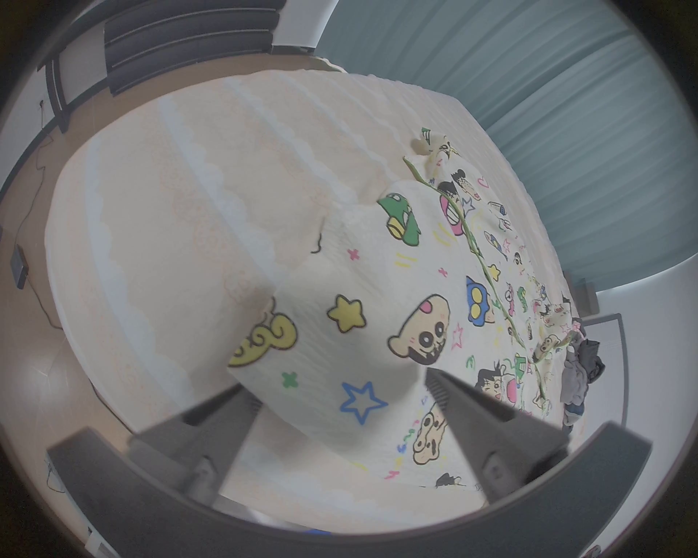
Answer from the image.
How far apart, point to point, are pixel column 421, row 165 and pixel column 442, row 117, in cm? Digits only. 39.2
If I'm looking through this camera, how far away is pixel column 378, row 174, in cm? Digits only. 16.8
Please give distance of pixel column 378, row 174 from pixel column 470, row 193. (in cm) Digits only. 17.9
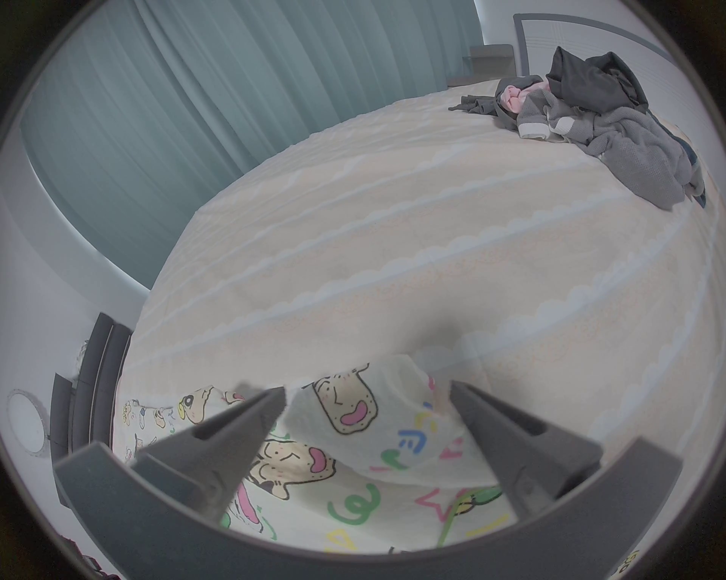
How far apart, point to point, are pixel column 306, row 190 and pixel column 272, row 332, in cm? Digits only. 25.8
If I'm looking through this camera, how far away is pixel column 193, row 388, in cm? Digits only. 16.0
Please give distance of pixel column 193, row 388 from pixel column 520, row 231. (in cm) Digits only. 35.7
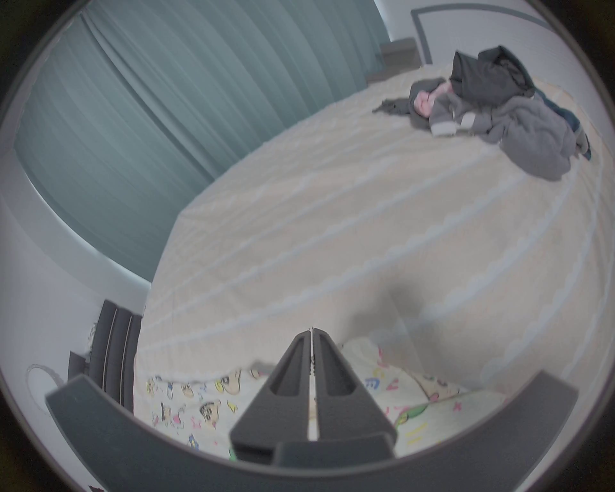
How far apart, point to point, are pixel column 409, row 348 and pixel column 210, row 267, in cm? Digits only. 39.4
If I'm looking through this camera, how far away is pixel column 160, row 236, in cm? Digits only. 130.2
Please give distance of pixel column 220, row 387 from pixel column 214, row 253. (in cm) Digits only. 30.4
